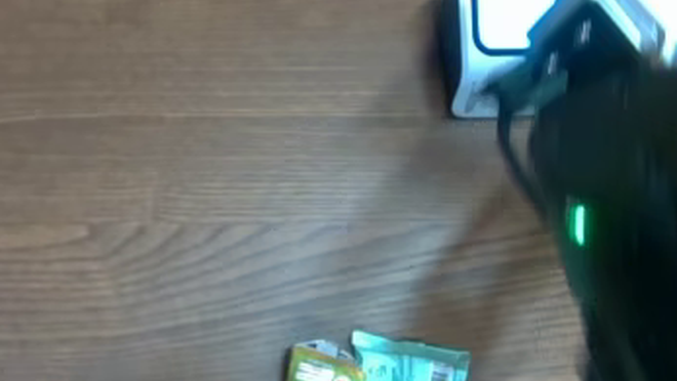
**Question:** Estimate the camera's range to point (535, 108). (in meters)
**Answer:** It's about 0.272 m away.

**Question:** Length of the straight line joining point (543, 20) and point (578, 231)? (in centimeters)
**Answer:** 12.3 cm or so.

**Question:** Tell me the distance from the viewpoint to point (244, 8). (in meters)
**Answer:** It's 0.547 m away.

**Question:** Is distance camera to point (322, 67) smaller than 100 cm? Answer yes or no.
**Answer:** Yes

